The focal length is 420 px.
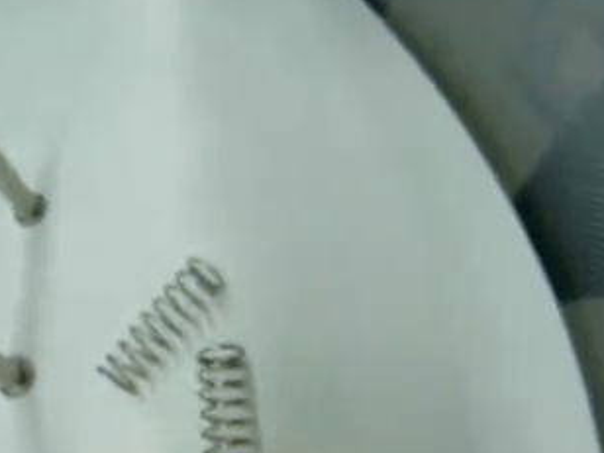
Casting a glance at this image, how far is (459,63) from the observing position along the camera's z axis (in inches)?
9.21

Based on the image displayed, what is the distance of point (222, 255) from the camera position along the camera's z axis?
15.4 centimetres

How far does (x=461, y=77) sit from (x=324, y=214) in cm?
14.5

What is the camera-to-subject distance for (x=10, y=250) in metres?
0.153

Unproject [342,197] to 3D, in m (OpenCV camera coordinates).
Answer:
(0.017, -0.012, 0.171)

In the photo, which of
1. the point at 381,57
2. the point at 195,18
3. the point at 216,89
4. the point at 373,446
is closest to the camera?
the point at 373,446

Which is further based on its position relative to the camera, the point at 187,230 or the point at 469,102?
the point at 469,102

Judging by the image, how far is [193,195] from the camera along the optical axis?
0.169 meters

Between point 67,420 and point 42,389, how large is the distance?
1.7cm

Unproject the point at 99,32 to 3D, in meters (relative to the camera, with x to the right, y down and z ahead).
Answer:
(-0.138, -0.147, 0.254)

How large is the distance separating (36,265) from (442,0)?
0.279 meters

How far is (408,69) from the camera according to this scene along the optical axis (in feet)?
0.737

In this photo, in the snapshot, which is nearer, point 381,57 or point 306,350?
point 306,350

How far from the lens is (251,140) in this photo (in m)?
0.188

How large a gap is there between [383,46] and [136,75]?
14.8 centimetres

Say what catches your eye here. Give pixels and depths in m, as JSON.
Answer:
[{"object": "spring", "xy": [224, 412], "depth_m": 0.119}]

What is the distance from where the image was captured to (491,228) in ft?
0.545

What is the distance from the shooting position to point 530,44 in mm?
198
